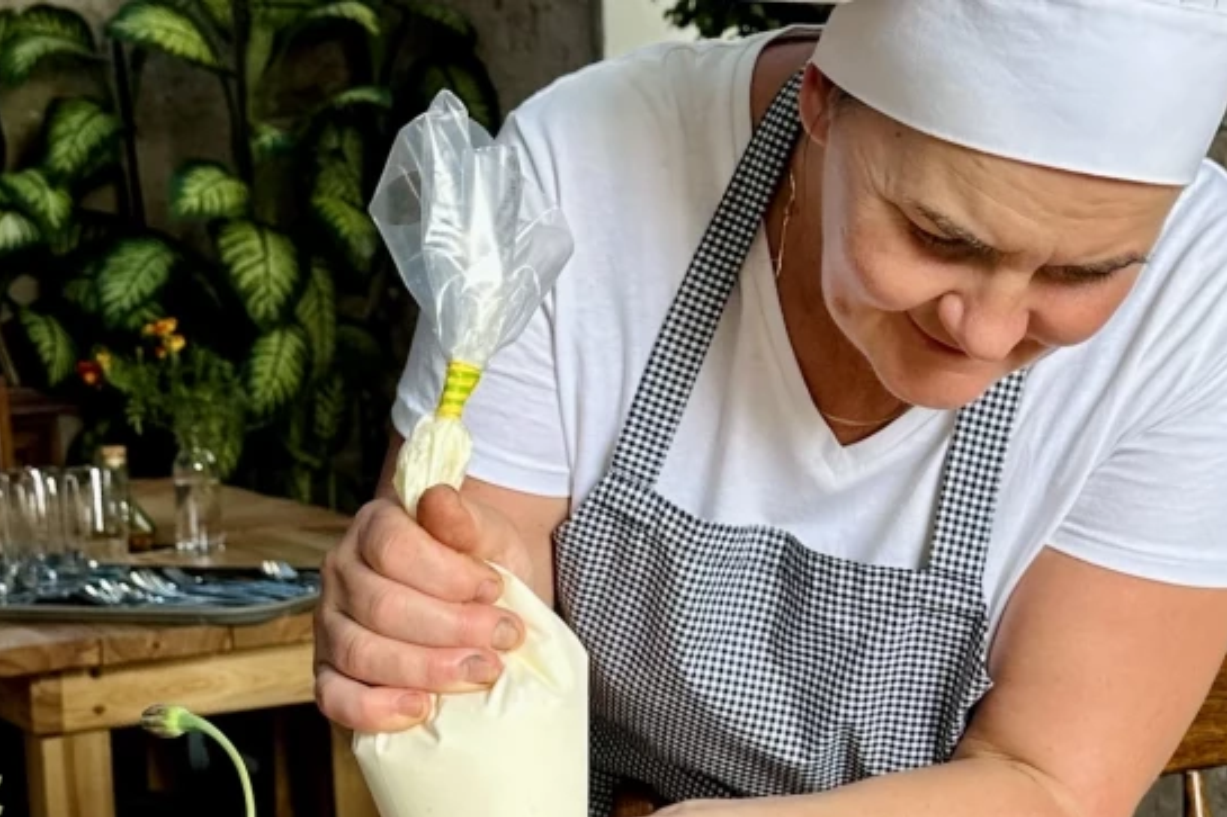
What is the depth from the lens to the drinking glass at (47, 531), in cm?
329.1
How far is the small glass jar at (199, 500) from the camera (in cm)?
365.6
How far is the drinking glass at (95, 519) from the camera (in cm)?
369.3
